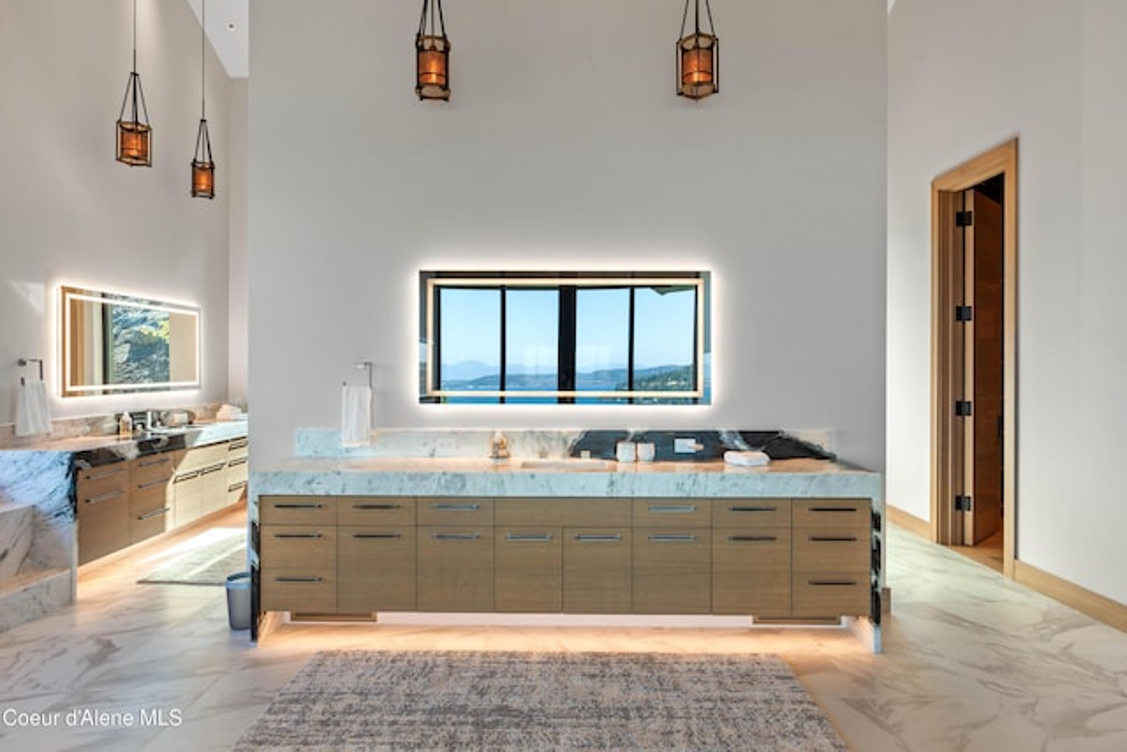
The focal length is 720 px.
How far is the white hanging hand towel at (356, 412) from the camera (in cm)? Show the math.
Endpoints: (356, 384), (356, 448)
Actual span ≈ 35.3 cm
Apparent span = 448 − 384 = 64 px
Distance = focal length × actual span ÷ apparent span = 720 × 35.3 ÷ 64 = 397.1 cm
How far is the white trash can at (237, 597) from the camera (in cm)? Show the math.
Endpoints: (238, 573), (237, 631)
Actual span ≈ 30.2 cm
Apparent span = √((238 − 237)² + (631 − 573)²) = 58 px
Distance = focal length × actual span ÷ apparent span = 720 × 30.2 ÷ 58 = 374.9 cm
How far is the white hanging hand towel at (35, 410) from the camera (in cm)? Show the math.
Endpoints: (24, 376), (24, 437)
Actual span ≈ 39.0 cm
Apparent span = 437 − 376 = 61 px
Distance = focal length × actual span ÷ apparent span = 720 × 39.0 ÷ 61 = 460.3 cm
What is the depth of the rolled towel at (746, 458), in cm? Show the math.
Endpoints: (723, 458), (770, 459)
Actual span ≈ 24.9 cm
Apparent span = √((770 − 723)² + (459 − 458)²) = 47 px
Distance = focal length × actual span ÷ apparent span = 720 × 24.9 ÷ 47 = 381.4 cm
